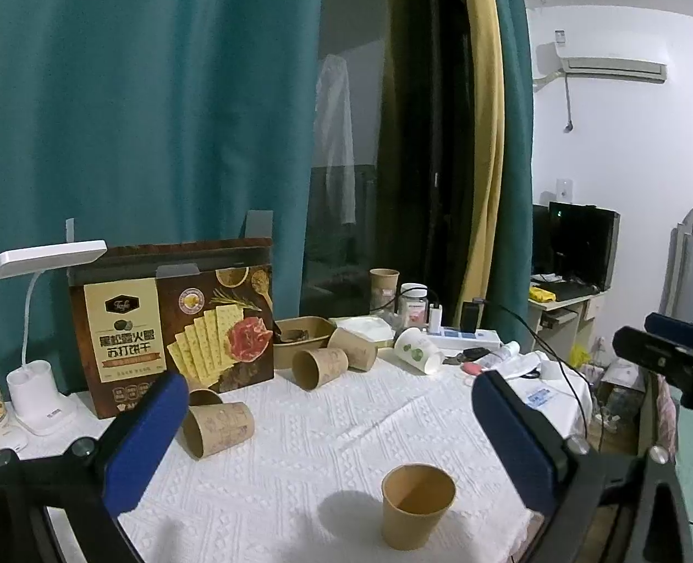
Is it the case that the surface at (x=374, y=298) lies farther from the camera than the surface at (x=406, y=139)?
no

Tell me the distance from the camera to the surface at (x=135, y=189). Measure in inches. No need to be exact.
The range from the camera to the surface at (x=135, y=189) is 18 inches.

What is the depth value of the surface at (x=371, y=147)? Measure in inches. No need to be exact.
The picture puts the surface at (x=371, y=147) at a depth of 57 inches.

I want to know how far the surface at (x=463, y=213) is from the camera. Measure in inches. No need to be exact.
From where the picture was taken, the surface at (x=463, y=213) is about 48 inches away.

How far from the surface at (x=374, y=298) is the surface at (x=238, y=495)? Measure in inches. No need to be exact.
Going straight from the surface at (x=238, y=495) to the surface at (x=374, y=298) covers 24 inches.

